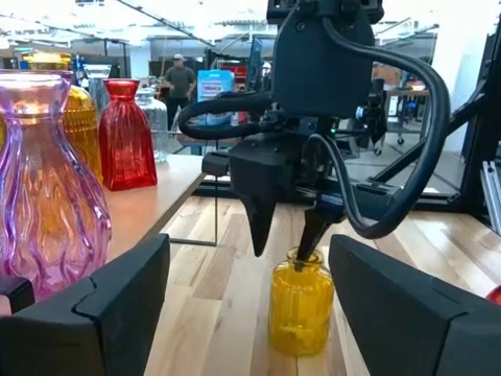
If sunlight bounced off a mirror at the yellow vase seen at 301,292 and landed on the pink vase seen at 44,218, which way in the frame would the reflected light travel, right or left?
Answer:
Left.
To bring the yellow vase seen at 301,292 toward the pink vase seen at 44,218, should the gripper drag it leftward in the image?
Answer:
Yes.
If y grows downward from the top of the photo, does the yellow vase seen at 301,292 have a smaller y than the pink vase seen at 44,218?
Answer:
No.
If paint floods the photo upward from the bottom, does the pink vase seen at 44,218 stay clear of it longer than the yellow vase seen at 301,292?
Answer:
Yes.
